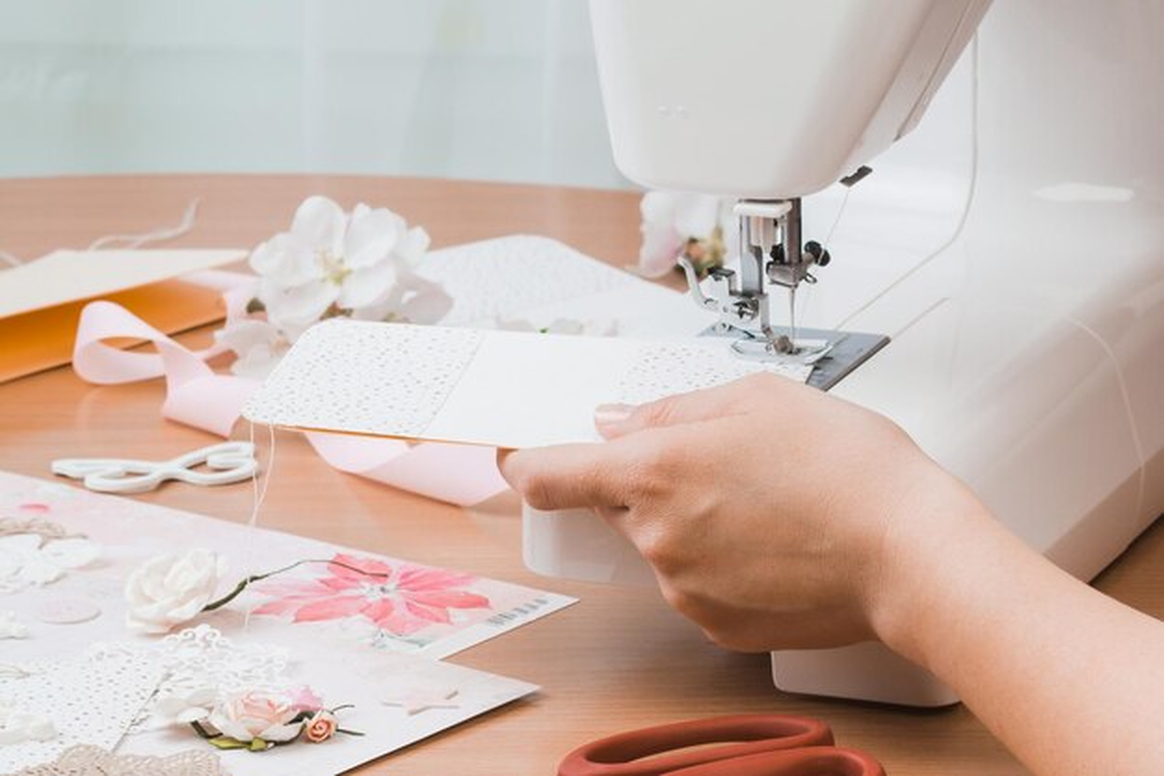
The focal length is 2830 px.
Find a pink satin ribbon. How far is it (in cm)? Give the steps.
Position in the image: (233, 393)
Opposite edges: (80, 326), (493, 494)
Size in the image = sqrt((493 - 80)^2 + (494 - 326)^2) = 446 px
Real size ≈ 17.8 cm
Distance = focal length * real size / size in the image = 2830 * 17.8 / 446 = 112.9 cm
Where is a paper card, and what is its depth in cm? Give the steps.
Position in the image: (478, 382)
Opposite edges: (261, 388), (807, 371)
Size in the image = sqrt((807 - 261)^2 + (388 - 371)^2) = 546 px
Real size ≈ 18.1 cm
Distance = focal length * real size / size in the image = 2830 * 18.1 / 546 = 93.8 cm
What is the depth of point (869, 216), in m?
1.104
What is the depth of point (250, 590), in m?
0.957
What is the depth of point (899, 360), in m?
0.972
